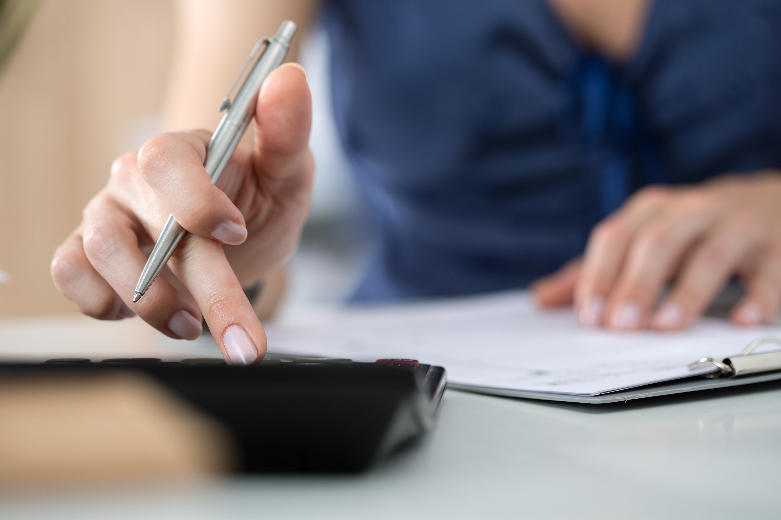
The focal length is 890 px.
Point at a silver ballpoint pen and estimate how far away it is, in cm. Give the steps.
Position in the image: (222, 139)
Edges: (135, 301), (287, 20)
Size in the image = √((287 − 135)² + (301 − 20)²) = 319 px
Physical size ≈ 12.3 cm
Distance from the camera = focal length × physical size / size in the image = 890 × 12.3 / 319 = 34.3 cm
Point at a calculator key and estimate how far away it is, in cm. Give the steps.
Position in the image: (322, 361)
Edges: (293, 361), (351, 362)
Size in the image = √((351 − 293)² + (362 − 361)²) = 58 px
Physical size ≈ 2.1 cm
Distance from the camera = focal length × physical size / size in the image = 890 × 2.1 / 58 = 32.2 cm
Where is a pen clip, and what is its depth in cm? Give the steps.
Position in the image: (241, 72)
Edges: (219, 111), (262, 38)
Size in the image = √((262 − 219)² + (111 − 38)²) = 85 px
Physical size ≈ 3.3 cm
Distance from the camera = focal length × physical size / size in the image = 890 × 3.3 / 85 = 34.6 cm
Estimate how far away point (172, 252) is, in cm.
32.7
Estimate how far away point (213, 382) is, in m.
0.250
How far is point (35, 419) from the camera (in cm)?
25.2
